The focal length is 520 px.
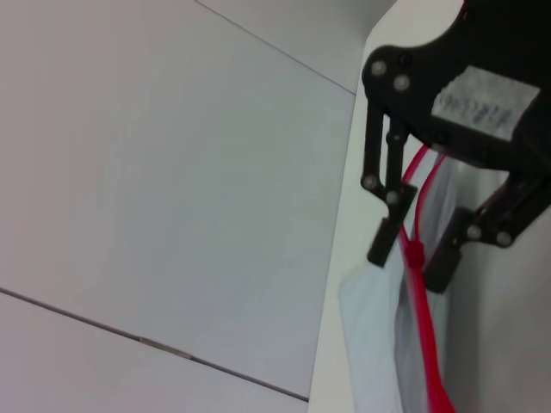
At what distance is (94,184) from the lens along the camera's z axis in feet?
1.46

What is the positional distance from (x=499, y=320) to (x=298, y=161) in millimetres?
303

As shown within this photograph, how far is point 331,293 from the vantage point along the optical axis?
20.03 inches

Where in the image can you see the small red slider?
(413,253)

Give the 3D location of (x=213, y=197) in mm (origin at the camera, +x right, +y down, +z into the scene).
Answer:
(-54, -11, 494)

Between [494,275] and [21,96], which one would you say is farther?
[21,96]

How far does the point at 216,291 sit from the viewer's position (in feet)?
1.52

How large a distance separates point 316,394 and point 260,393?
0.159 feet

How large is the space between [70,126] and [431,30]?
36.5 cm

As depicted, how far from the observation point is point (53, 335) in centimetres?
38.8

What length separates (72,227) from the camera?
42.2 centimetres

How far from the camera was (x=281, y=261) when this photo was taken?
1.662ft

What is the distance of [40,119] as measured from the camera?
442 mm

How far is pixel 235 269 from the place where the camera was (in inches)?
18.85

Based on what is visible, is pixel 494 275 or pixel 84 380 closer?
pixel 494 275

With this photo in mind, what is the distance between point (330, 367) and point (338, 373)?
1.8 cm

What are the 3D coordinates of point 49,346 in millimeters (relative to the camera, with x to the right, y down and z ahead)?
(-160, 100, 384)

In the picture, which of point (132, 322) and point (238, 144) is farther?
point (238, 144)
